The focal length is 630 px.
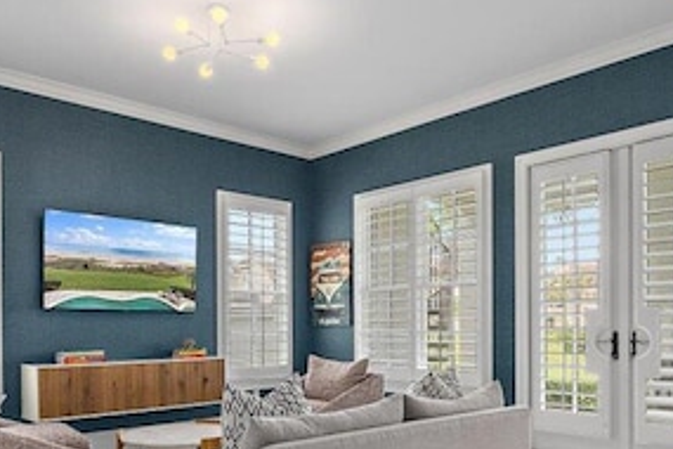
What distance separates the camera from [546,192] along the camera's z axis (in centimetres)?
545

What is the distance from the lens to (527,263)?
5.45 metres

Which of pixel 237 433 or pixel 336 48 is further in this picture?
pixel 336 48

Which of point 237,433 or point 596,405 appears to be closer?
point 237,433

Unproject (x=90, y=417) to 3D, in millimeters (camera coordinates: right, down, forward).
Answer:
(-2058, 1614, 4948)

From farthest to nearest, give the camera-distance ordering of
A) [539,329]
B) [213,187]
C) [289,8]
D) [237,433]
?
[213,187], [539,329], [289,8], [237,433]

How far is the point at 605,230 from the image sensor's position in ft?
16.5

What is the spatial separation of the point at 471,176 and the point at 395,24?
5.93 ft

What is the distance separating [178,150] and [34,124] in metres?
1.39

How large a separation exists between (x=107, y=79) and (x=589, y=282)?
422cm

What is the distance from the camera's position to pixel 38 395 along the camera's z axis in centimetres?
459

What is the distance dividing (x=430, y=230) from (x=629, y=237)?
1840 millimetres

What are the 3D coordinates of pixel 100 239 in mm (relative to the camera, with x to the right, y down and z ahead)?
(-2104, 161, 5476)

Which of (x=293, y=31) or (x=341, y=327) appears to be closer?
(x=293, y=31)

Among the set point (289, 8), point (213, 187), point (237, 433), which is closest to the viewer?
point (237, 433)

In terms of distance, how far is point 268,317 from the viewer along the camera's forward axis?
6.80 meters

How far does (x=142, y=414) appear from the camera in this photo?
5.50 metres

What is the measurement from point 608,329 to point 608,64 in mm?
2024

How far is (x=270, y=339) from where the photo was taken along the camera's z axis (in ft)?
22.3

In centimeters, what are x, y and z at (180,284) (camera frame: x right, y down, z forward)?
(-152, 61, 596)

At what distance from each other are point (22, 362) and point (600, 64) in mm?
5147

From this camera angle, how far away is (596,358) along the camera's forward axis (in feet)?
16.1

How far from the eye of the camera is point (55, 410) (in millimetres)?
4645
